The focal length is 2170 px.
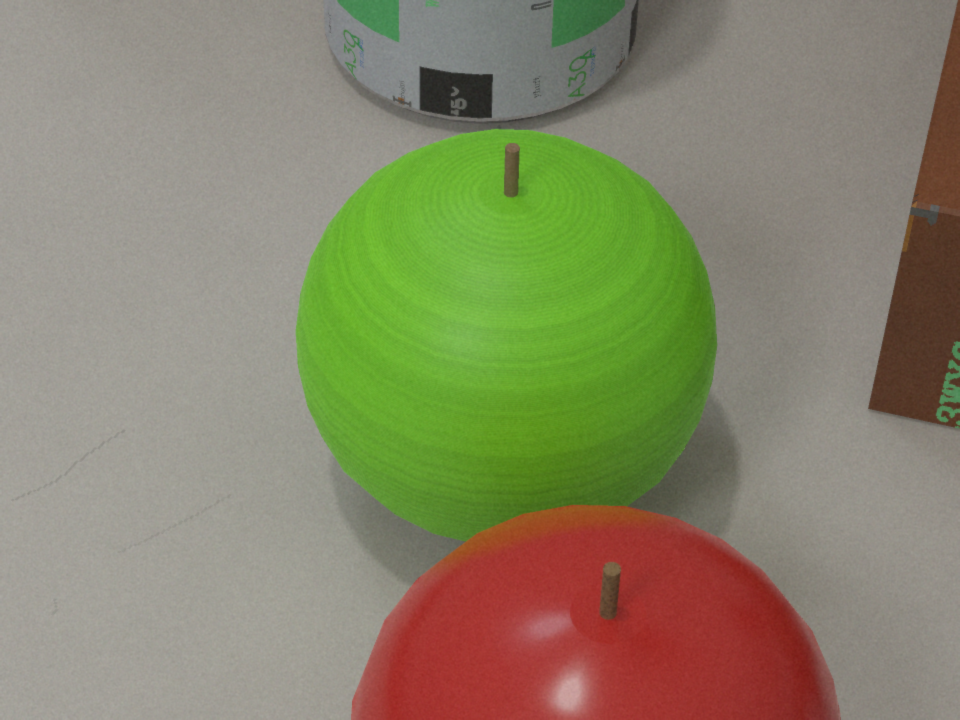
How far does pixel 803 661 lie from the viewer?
0.321m

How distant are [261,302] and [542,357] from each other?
0.109m

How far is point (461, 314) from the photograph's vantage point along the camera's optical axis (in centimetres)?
36.2

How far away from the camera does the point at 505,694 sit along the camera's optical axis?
306mm

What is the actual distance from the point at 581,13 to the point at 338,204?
0.068 m

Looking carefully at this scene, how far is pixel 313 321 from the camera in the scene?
381mm

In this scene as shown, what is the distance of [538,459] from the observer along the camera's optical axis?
0.367m

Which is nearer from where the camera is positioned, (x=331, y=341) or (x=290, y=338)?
(x=331, y=341)

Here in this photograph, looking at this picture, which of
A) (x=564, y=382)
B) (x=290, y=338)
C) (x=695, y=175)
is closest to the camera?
(x=564, y=382)

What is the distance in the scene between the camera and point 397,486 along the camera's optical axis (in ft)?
1.242

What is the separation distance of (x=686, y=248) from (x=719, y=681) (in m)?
0.100

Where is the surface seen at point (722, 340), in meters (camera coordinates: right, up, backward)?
(0.050, 0.004, -0.448)

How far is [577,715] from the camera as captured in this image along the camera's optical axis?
11.91 inches

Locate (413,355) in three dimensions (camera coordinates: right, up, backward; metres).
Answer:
(-0.011, 0.001, -0.364)

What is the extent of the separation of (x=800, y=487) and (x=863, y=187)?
3.56 inches

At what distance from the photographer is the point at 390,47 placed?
0.482 meters

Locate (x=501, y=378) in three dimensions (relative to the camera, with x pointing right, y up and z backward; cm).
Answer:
(0.4, -0.3, -36.1)

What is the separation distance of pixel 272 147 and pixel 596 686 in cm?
21.6

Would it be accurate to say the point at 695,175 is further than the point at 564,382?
Yes

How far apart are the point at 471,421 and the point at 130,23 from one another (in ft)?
0.648

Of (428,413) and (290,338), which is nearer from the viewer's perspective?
(428,413)

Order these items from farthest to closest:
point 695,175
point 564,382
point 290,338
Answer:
1. point 695,175
2. point 290,338
3. point 564,382

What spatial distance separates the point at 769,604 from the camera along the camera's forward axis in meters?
0.324
